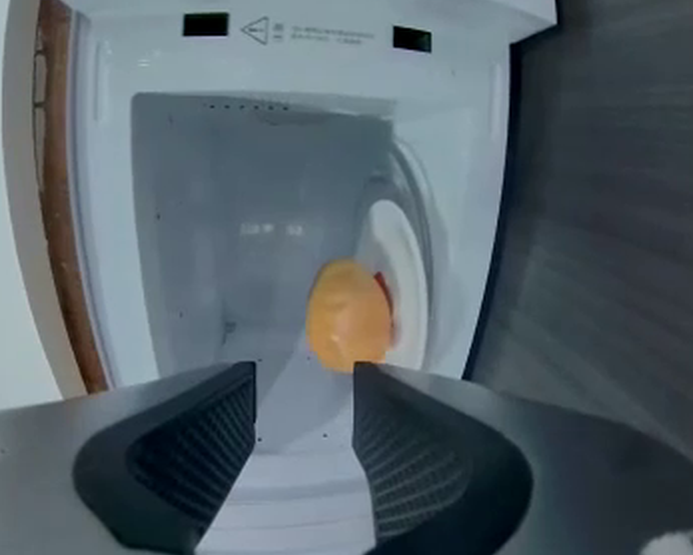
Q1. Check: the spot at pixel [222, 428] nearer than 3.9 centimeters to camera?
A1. no

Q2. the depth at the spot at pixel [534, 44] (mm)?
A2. 136 millimeters

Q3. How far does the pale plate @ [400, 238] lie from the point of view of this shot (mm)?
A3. 255 millimeters

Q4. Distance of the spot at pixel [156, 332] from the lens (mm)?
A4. 166 millimeters

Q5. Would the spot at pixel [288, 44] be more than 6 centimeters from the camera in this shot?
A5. yes

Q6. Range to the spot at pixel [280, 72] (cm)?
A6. 11.8 centimeters

